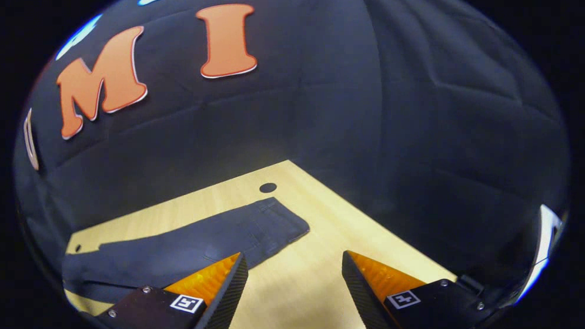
what depth is the spot at pixel (443, 153) at
Answer in centimeters.
=> 47.6
Check if the spot at pixel (140, 208) is closer to camera than the spot at pixel (247, 290).
=> No.
What's the distance between the spot at pixel (443, 153) and the spot at pixel (263, 221) in centimeters?
=> 60.4
How much distance separates the camera from the spot at pixel (379, 53) in centimeters?
=> 53.1
Which would the camera see as farther away: the spot at pixel (263, 221) or the spot at pixel (283, 298)?
=> spot at pixel (263, 221)
